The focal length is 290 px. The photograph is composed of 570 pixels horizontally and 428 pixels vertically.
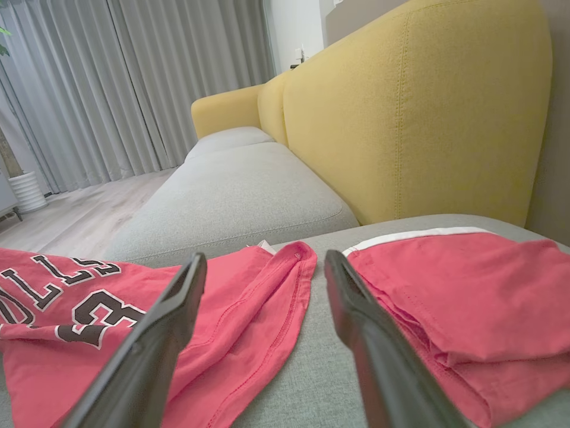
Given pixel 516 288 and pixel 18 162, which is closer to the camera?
pixel 516 288

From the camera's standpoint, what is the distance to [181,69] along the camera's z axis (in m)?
3.197

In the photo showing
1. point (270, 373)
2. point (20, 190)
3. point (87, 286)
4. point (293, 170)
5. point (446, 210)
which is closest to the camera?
point (270, 373)

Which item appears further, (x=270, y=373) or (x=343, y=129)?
(x=343, y=129)

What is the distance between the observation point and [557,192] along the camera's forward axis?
1.862 ft

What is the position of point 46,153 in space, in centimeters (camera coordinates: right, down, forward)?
(-272.8, -70.7, 316.1)

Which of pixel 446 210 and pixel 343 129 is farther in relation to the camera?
pixel 343 129

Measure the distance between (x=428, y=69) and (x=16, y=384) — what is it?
63.2 cm

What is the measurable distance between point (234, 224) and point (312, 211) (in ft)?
0.523

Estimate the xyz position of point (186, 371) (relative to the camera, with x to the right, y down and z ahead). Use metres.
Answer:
(-0.070, 0.112, 0.194)

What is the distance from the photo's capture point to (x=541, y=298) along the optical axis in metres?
0.205

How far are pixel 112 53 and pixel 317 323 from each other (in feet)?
12.358

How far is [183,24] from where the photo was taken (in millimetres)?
3071

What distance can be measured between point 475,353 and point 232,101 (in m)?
2.705

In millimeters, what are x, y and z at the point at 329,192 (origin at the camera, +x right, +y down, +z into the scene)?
(101, -49, 688)

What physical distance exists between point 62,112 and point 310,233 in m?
3.715

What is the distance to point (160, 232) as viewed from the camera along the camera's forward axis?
0.594 meters

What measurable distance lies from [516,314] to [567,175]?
0.515 metres

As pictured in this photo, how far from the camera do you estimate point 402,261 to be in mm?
263

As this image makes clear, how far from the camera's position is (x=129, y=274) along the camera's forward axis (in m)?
0.311

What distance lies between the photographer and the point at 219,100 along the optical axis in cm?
261.0

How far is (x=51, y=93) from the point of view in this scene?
3003mm

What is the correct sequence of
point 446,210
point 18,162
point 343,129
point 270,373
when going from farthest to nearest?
point 18,162 > point 343,129 > point 446,210 > point 270,373
